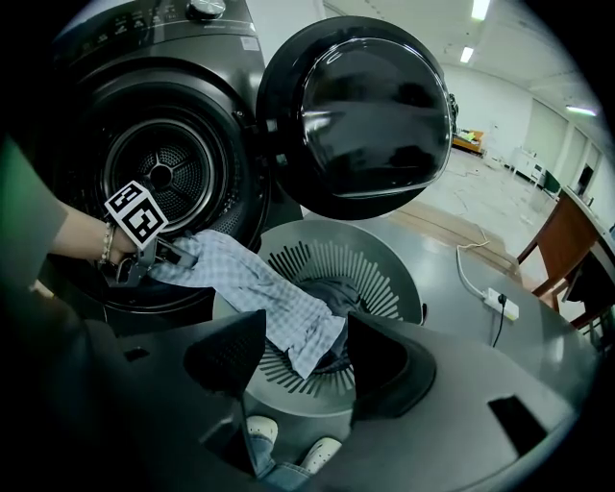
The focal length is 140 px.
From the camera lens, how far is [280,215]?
40.6cm

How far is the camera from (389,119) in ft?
0.647

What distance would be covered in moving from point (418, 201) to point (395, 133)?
3.664ft

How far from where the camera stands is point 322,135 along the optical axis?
208 millimetres

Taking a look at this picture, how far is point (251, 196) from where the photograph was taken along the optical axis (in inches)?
12.44

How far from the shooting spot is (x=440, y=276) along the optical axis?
438mm

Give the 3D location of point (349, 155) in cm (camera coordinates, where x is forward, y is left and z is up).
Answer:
(23.6, -7.8, 16.2)

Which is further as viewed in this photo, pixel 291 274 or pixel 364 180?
pixel 291 274

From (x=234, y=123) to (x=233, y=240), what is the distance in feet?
0.803

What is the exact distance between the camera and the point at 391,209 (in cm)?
39.0

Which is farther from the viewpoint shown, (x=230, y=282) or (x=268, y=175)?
(x=268, y=175)

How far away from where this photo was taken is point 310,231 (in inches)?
13.48

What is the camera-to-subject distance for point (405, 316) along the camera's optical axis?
0.198 m

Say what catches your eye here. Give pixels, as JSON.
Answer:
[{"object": "wooden table", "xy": [567, 241]}]

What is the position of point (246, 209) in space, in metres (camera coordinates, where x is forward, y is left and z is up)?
(0.324, 0.143, 0.079)

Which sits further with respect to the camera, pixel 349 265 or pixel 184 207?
pixel 184 207

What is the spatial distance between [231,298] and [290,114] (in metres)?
0.351

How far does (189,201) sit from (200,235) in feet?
1.394
